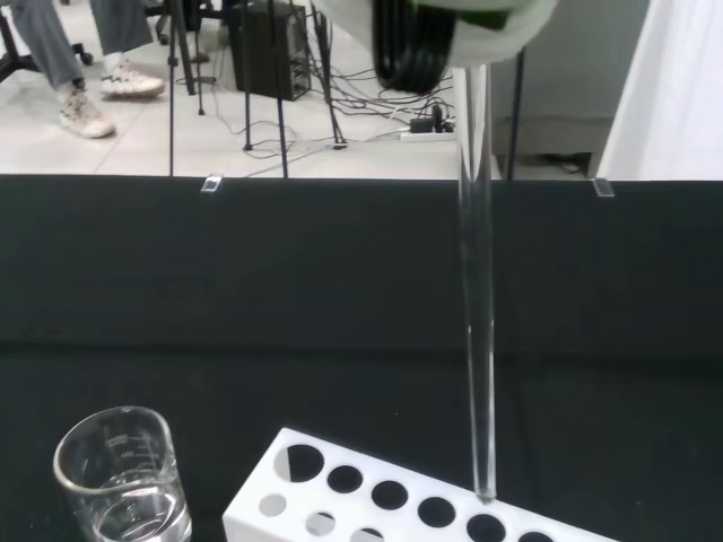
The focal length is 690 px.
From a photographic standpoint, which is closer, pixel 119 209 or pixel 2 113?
pixel 119 209

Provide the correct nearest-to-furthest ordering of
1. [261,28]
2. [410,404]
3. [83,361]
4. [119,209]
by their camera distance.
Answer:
[410,404] → [83,361] → [119,209] → [261,28]

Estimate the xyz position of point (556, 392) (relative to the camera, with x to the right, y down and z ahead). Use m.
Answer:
(0.162, 0.102, 0.585)

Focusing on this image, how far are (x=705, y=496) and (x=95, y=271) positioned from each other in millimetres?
597

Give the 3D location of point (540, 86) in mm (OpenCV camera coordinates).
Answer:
(538, -570, 2127)

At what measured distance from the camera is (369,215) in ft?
2.686

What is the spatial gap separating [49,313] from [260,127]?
2.152 metres

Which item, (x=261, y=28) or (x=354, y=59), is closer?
(x=261, y=28)

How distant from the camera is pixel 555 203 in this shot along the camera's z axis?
2.749ft

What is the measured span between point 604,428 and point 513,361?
0.097 metres

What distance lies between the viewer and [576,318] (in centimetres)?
66.3

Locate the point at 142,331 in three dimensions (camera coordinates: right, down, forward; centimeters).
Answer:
(-20.8, 5.6, 64.9)

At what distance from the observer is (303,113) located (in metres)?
2.898

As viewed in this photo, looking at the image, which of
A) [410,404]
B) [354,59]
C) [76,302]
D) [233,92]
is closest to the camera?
[410,404]

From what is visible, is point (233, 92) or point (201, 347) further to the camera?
point (233, 92)

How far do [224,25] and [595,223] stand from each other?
2.738 meters

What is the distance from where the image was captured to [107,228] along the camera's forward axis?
0.797m

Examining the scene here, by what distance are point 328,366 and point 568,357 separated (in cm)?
21.5

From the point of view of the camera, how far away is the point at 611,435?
0.547m

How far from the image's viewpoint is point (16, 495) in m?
0.504

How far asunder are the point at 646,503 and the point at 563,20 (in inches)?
70.45

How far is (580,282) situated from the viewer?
2.329 ft

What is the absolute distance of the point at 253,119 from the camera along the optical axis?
2793 mm
